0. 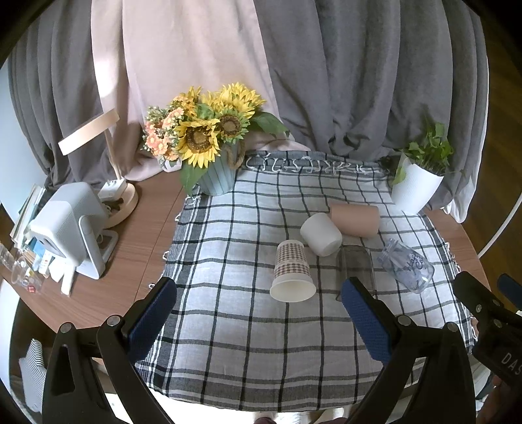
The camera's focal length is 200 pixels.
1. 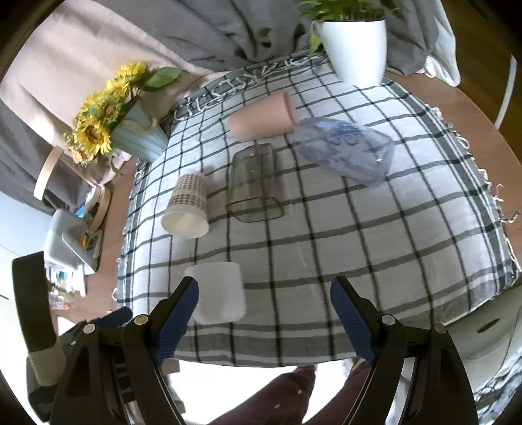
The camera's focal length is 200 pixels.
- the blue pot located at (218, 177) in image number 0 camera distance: 0.468m
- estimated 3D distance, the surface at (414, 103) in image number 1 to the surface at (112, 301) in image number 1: 0.758m
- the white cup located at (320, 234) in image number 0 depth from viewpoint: 0.354m
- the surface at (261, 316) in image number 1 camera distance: 0.221m
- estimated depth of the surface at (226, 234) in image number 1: 0.287m
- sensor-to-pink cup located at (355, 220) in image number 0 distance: 0.378m
